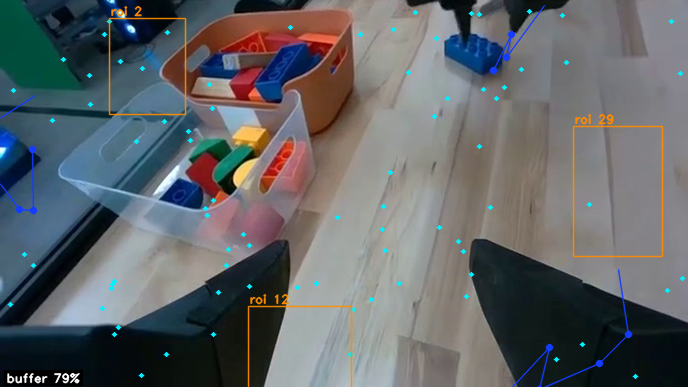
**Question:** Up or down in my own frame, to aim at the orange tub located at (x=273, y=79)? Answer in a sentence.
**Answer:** In the gripper's camera frame, the direction toward the orange tub located at (x=273, y=79) is up.

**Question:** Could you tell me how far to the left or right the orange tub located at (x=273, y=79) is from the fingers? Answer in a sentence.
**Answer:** With respect to the gripper tips, the lateral displacement of the orange tub located at (x=273, y=79) is 8.2 centimetres left.

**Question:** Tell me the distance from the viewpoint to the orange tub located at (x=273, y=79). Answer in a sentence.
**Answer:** The z-distance from the camera to the orange tub located at (x=273, y=79) is 33.4 centimetres.

